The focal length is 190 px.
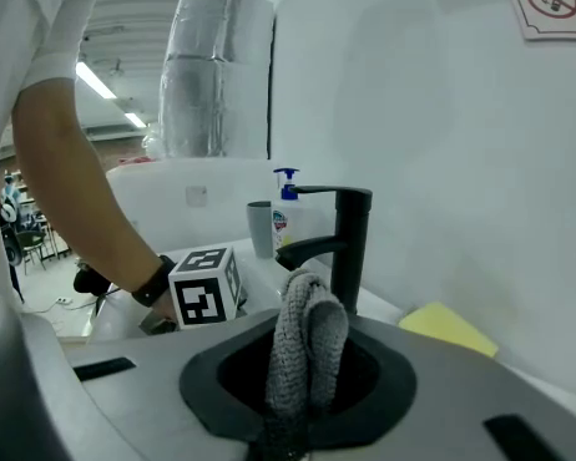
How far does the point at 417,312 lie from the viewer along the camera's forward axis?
0.187m

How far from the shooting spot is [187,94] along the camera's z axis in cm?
46.8

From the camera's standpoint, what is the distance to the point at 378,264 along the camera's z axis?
29.5 cm

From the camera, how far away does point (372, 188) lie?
0.941 feet

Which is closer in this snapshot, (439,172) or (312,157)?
(439,172)

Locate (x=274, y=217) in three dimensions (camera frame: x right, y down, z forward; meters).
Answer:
(-0.024, -0.023, 0.340)

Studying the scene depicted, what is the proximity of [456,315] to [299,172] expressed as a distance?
43.5 centimetres

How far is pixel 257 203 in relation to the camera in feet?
1.456

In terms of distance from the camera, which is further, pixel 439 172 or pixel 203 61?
pixel 203 61

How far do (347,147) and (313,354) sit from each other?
342 millimetres

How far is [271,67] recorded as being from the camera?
1.756ft

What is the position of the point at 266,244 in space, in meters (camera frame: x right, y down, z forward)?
(-0.048, 0.032, 0.418)

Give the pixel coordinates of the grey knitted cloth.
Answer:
(313, 312)

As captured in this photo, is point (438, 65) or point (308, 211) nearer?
point (438, 65)

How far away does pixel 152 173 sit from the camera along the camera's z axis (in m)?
0.445

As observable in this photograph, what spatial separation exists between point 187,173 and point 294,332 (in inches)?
21.21

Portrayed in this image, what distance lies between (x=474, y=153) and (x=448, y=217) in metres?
0.083

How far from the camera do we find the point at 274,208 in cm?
33.4
